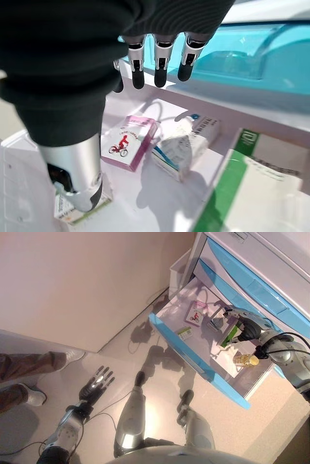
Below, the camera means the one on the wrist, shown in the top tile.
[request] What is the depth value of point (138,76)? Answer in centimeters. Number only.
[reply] 15.1
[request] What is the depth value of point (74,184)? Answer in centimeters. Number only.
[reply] 6.8
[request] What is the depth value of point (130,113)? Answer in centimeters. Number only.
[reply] 37.7
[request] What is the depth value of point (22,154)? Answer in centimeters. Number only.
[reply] 26.1
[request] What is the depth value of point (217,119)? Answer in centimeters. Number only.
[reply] 27.2
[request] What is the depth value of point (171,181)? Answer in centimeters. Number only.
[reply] 23.0
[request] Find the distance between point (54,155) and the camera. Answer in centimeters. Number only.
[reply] 6.3
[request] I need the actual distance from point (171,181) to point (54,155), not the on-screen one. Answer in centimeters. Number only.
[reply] 19.9
